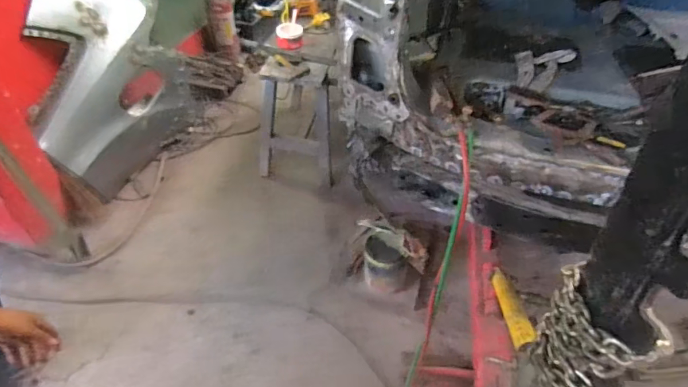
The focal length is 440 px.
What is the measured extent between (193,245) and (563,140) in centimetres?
146.8

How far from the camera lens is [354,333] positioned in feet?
5.358

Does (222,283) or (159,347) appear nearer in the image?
(159,347)

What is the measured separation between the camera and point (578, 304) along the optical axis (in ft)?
2.351

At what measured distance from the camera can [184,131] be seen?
2221mm

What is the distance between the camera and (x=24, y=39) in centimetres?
171.4

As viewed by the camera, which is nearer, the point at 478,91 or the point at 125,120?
the point at 478,91

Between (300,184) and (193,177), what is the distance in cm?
52.0

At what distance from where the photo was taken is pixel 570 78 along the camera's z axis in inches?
53.96

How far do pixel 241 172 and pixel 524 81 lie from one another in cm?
131.0

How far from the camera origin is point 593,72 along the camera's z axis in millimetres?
1348

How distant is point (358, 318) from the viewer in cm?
165.0

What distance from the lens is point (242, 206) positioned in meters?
2.013

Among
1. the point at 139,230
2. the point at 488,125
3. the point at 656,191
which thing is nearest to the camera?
the point at 656,191

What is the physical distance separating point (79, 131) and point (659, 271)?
79.98 inches

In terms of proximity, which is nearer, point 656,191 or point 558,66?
point 656,191

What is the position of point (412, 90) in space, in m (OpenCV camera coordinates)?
(0.178, -0.269, 1.154)

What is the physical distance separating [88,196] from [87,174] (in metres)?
0.094

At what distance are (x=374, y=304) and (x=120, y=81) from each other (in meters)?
1.489

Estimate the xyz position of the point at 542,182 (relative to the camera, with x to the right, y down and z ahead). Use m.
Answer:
(0.456, -0.026, 1.021)

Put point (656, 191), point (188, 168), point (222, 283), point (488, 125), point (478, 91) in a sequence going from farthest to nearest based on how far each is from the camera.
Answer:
1. point (188, 168)
2. point (222, 283)
3. point (478, 91)
4. point (488, 125)
5. point (656, 191)

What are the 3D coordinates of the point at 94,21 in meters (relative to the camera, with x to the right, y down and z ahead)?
(-1.055, -0.728, 1.877)

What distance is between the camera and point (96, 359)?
1.583 metres
